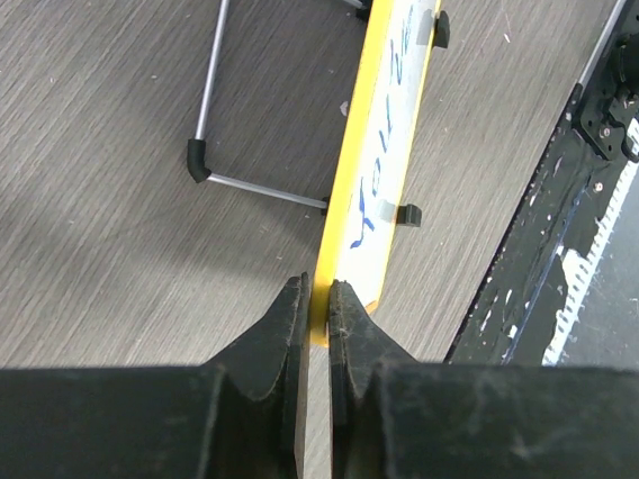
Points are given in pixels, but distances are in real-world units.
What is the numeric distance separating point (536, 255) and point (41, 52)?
0.419m

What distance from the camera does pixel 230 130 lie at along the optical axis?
31.0 centimetres

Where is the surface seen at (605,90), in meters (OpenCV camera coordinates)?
(0.288, -0.150, 0.480)

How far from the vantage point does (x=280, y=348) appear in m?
0.090

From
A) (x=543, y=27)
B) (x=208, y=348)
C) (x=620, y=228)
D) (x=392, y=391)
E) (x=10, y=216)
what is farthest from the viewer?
(x=620, y=228)

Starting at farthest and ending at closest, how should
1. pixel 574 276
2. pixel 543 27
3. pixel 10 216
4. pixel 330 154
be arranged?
pixel 574 276, pixel 543 27, pixel 330 154, pixel 10 216

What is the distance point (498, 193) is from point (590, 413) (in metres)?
0.422

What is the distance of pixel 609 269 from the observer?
506mm

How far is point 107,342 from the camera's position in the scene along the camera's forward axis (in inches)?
11.10

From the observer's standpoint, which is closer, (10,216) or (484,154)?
(10,216)

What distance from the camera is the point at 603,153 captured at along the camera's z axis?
48.3 cm

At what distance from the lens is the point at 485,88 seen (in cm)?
41.3

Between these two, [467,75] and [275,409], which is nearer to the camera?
[275,409]

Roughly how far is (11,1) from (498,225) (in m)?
0.384

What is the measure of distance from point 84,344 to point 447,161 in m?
0.294

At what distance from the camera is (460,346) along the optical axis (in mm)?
414

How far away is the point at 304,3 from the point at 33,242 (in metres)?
0.228

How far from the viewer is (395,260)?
1.237 ft

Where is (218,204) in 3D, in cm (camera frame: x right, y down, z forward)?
(-6.4, -2.3, 30.9)

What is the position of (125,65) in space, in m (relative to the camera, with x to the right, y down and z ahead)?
(-0.112, -0.100, 0.279)

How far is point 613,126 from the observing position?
19.29 inches

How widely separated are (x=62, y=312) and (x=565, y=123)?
0.454 meters

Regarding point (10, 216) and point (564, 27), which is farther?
point (564, 27)
